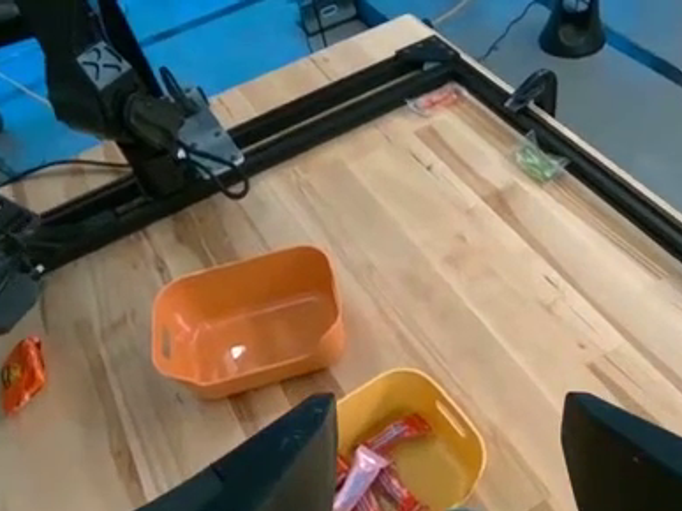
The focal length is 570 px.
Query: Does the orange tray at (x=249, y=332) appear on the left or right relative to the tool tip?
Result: That's left.
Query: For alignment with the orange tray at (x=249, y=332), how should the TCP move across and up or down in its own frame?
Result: Move 6.1 in left and 5.6 in down.
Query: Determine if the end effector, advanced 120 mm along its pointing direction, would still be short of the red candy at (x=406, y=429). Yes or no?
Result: Yes
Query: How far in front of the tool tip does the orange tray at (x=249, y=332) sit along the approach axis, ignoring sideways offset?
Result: 15.7 in forward.
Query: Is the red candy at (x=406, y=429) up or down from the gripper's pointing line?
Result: Go down.
